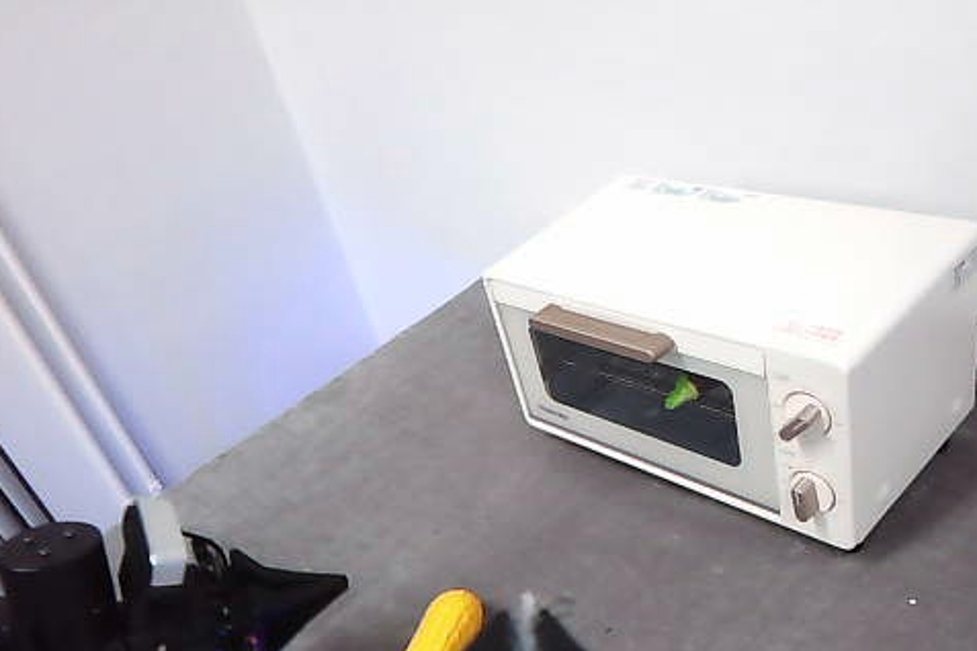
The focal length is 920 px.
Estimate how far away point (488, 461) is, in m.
0.938
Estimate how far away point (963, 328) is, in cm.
72.5
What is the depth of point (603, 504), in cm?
85.2
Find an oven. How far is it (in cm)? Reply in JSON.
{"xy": [756, 275], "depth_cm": 71.2}
